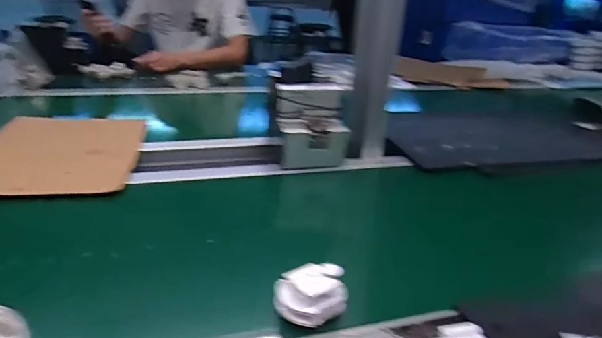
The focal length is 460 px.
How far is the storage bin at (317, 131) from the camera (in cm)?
87.7
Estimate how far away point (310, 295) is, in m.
0.48
